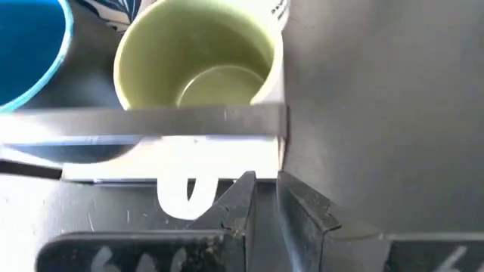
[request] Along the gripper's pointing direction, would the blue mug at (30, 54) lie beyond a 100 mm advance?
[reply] nope
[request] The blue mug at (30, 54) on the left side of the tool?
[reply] yep
